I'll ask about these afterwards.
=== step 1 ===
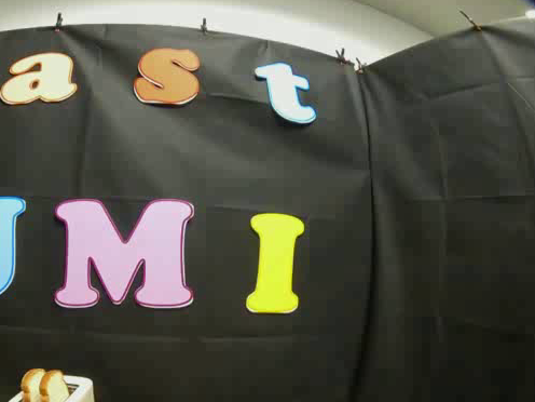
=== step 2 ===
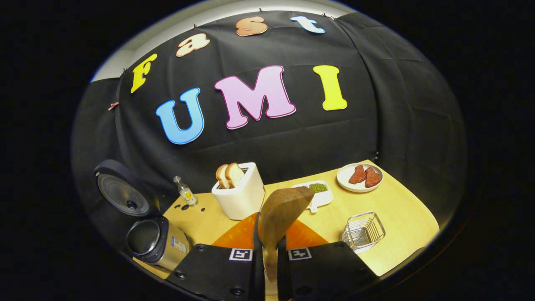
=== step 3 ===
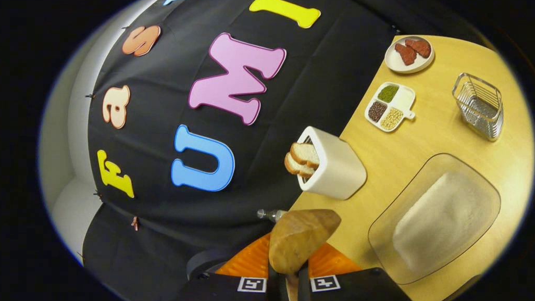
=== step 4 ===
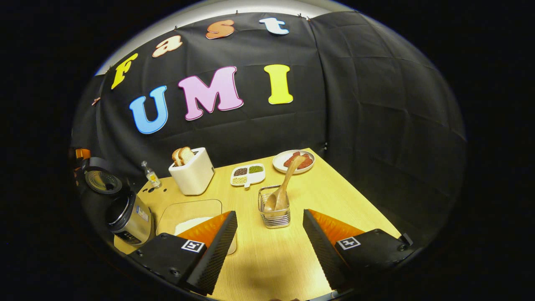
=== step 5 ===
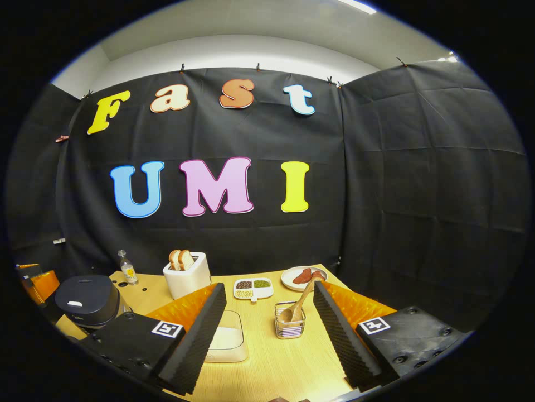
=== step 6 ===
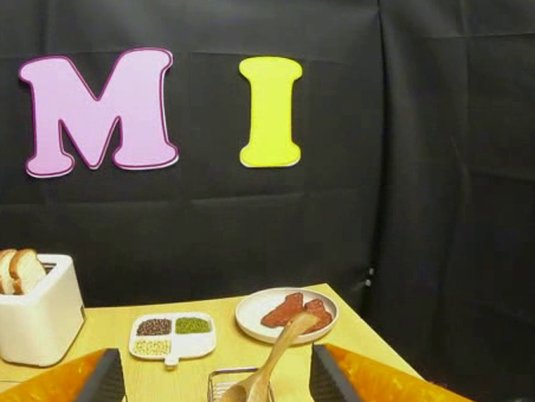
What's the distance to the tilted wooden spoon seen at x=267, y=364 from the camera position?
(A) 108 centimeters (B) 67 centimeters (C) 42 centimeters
C
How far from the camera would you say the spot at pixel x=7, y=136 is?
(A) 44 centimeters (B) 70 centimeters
B
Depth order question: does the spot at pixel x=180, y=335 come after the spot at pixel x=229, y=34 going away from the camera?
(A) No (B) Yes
A
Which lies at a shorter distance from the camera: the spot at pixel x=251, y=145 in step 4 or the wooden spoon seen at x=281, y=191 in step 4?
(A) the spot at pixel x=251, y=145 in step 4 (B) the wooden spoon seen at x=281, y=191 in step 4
B
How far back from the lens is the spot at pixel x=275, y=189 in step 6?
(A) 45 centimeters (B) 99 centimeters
B
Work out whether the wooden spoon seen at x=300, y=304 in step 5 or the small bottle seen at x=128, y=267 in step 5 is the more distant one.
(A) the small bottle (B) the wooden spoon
A
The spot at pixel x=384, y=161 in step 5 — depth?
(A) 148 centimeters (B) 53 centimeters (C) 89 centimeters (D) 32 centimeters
C
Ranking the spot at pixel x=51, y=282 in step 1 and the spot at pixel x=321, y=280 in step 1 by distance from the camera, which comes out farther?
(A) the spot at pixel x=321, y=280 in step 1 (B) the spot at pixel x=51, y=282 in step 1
A
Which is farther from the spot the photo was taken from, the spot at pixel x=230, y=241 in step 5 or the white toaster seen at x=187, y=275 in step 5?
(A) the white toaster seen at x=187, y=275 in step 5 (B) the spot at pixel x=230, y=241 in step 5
B
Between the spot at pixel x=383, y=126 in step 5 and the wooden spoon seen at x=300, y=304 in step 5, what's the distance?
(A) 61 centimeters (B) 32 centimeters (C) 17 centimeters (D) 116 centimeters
D
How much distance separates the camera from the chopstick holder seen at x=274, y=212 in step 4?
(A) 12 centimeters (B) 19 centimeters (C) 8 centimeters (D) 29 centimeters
D
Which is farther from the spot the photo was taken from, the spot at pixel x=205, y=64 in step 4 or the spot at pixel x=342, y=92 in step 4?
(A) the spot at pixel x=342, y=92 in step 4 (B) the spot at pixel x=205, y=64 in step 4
A
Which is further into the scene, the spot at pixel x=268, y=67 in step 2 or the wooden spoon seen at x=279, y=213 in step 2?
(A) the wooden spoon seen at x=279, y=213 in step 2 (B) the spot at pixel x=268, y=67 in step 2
B
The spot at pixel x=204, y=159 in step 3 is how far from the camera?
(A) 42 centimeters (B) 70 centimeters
B
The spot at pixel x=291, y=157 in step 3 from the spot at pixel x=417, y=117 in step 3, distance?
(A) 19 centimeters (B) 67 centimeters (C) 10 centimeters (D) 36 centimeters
D
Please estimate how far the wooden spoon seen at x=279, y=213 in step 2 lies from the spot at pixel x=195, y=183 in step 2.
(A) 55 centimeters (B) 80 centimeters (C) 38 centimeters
B
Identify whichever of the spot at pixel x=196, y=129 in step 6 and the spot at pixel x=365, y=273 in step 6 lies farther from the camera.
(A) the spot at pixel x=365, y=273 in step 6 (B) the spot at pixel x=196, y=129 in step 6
A
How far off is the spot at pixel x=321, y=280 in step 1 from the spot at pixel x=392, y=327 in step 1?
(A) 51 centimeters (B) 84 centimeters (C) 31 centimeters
C
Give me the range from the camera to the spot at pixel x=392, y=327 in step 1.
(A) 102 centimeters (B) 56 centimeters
A
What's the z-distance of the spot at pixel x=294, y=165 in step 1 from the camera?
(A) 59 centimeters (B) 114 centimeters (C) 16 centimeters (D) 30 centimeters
B
